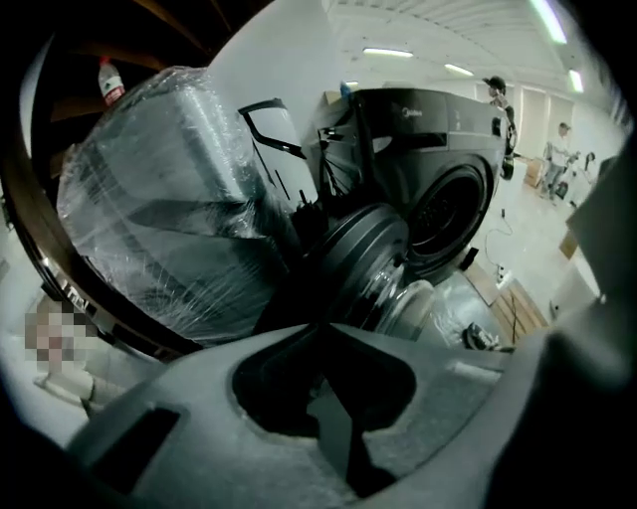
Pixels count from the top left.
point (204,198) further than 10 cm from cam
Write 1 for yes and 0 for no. 1
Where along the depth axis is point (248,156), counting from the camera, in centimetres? 36.8 cm or so.
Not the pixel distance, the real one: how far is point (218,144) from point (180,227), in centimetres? Around 21.0 cm.
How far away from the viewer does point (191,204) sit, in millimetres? Somewhere near 270 mm.
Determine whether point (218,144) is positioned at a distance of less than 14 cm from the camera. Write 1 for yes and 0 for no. 0
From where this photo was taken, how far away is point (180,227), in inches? Roughly 10.7 in from the viewpoint.
